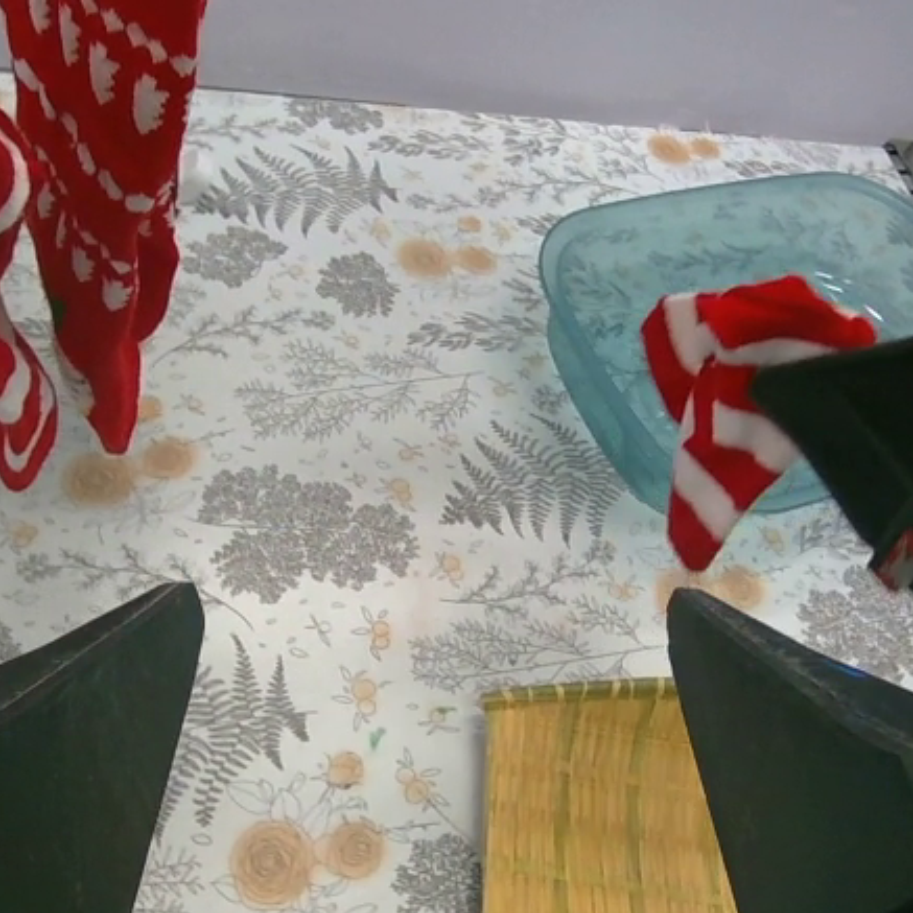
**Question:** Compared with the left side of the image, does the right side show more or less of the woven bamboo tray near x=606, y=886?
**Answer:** More

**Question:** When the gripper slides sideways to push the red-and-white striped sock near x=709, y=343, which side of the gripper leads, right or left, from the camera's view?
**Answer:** Right

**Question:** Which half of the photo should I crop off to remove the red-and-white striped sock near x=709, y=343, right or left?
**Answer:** Right

